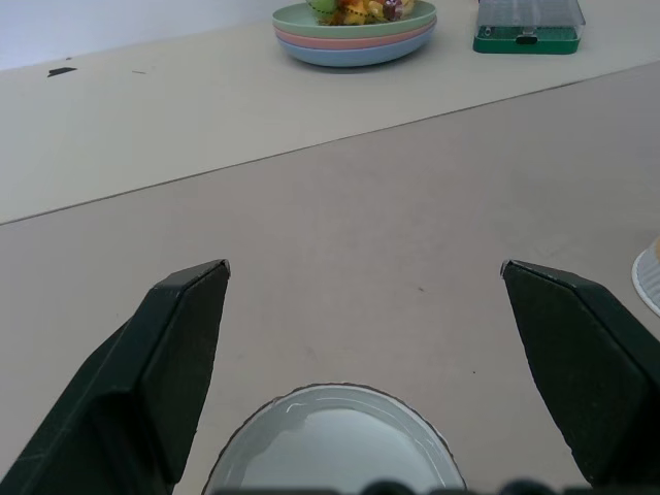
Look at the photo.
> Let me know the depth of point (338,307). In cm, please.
~20.2cm.
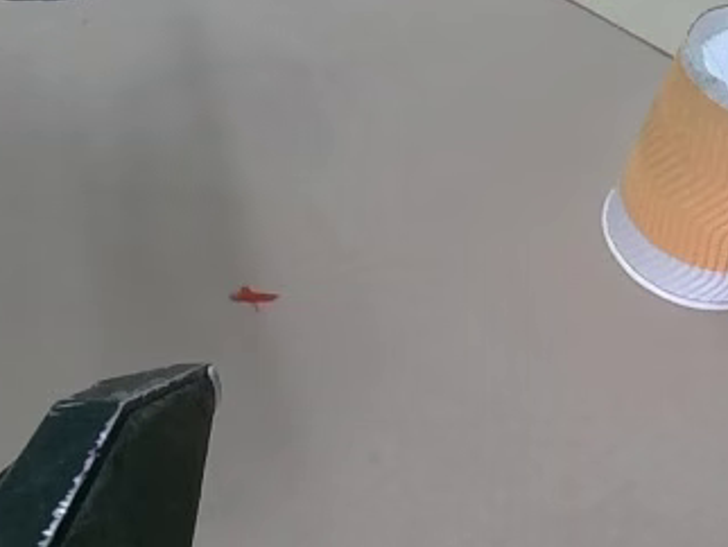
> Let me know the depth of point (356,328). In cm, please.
~31.1cm.
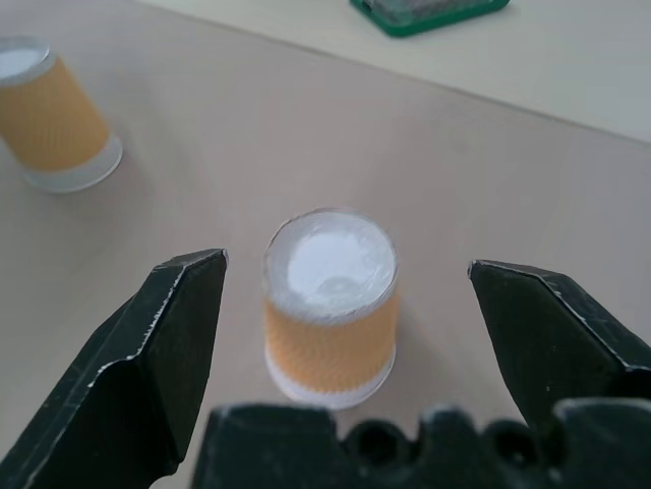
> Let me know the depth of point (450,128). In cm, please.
~33.2cm.
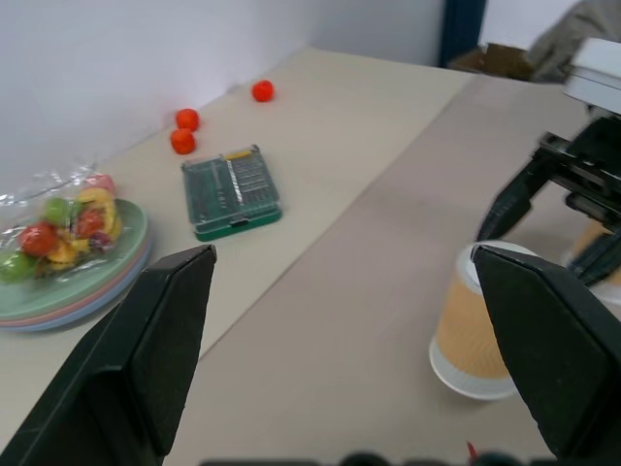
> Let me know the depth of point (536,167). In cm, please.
~26.0cm.
